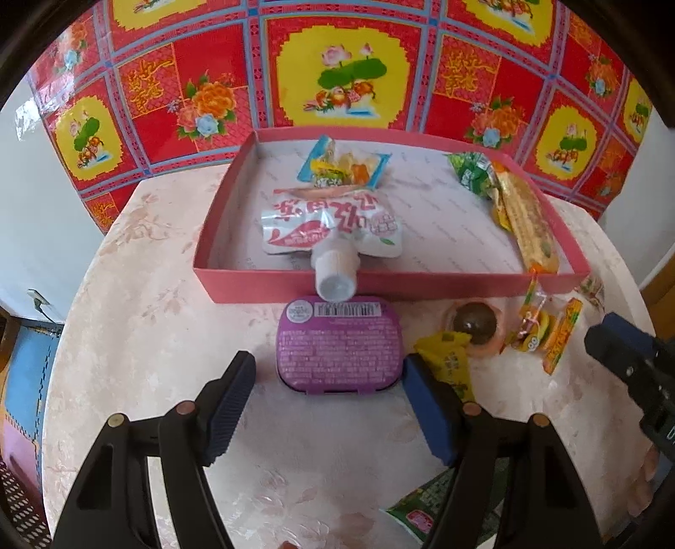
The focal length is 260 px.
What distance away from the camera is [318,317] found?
119 millimetres

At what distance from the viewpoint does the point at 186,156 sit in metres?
0.219

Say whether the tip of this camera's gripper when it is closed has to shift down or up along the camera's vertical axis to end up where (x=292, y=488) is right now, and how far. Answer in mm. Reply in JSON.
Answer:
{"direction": "down", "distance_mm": 54}

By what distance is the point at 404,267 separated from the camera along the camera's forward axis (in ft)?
0.512

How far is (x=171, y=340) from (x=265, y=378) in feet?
0.198

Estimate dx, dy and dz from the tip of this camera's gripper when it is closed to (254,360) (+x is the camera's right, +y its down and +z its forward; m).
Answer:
(-0.033, -0.001, -0.018)

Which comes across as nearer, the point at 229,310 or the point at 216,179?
the point at 229,310

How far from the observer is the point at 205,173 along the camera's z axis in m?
0.219

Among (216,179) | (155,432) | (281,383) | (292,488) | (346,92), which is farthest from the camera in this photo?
(216,179)

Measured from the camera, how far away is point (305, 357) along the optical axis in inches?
4.29

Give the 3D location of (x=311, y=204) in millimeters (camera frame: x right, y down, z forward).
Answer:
(-7, -40, 120)

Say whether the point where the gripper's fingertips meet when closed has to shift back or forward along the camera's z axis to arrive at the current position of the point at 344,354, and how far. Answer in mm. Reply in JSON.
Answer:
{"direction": "back", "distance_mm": 21}

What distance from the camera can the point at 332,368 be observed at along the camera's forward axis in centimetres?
10.6

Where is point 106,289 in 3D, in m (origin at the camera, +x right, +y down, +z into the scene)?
(-0.165, 0.001, 0.141)

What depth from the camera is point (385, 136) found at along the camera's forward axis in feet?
0.709

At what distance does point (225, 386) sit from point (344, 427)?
2.26 inches

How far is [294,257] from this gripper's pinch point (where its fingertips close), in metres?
0.063

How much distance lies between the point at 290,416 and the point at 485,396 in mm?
103

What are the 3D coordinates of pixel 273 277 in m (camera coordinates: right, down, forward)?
(-0.025, -0.005, 0.117)

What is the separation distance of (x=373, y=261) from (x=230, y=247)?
93 mm

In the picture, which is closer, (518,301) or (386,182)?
(518,301)

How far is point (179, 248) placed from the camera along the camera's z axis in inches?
6.43

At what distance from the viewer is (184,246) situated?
16.5 centimetres

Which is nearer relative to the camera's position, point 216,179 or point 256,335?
point 256,335

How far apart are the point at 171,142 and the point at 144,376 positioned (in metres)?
0.225

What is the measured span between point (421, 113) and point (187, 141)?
0.234 meters

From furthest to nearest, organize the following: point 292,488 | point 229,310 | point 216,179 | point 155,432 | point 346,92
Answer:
point 216,179
point 346,92
point 229,310
point 292,488
point 155,432
